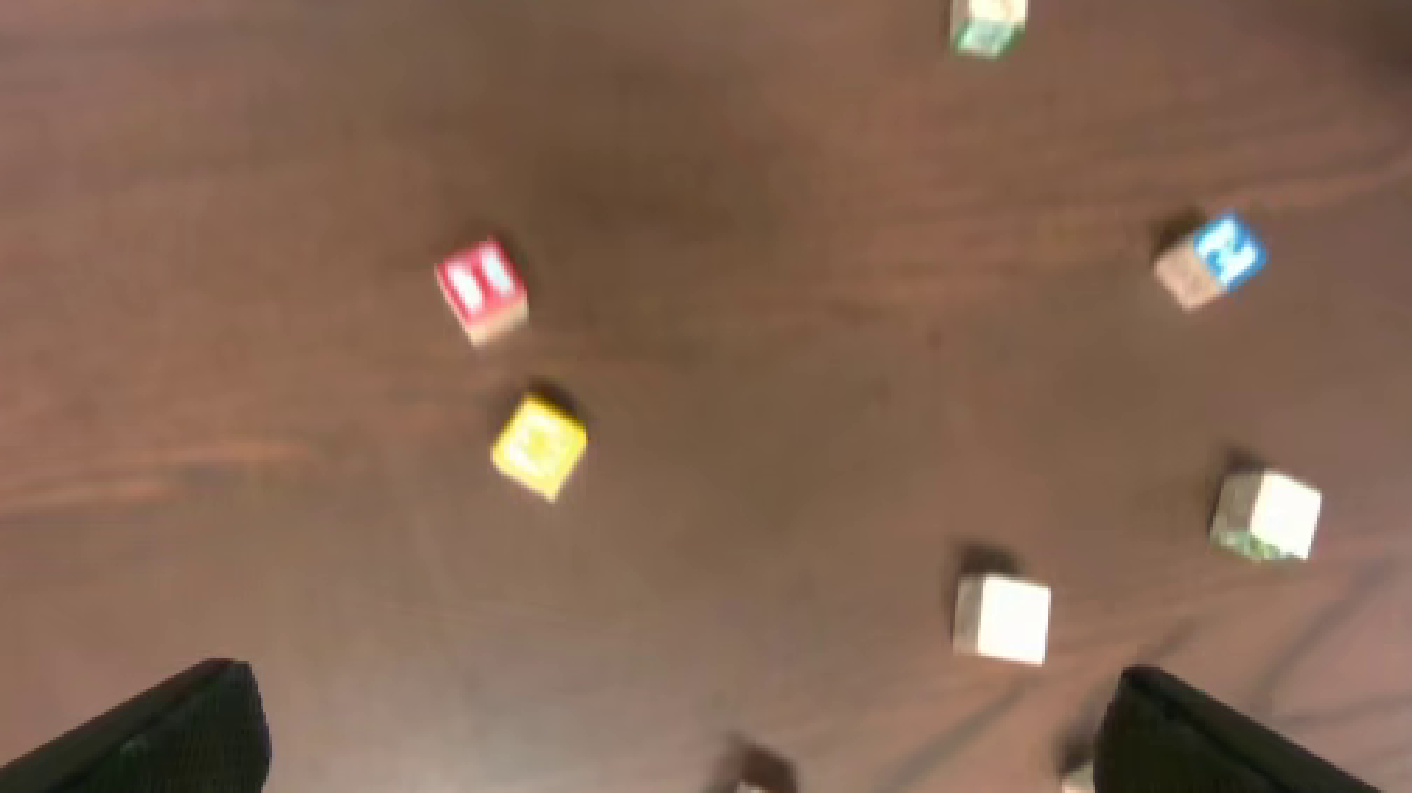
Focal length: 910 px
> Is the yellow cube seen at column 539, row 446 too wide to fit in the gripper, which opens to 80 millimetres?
no
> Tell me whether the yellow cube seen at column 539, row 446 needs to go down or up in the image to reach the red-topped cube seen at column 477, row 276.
up
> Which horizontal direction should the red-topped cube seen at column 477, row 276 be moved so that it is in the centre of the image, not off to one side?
right
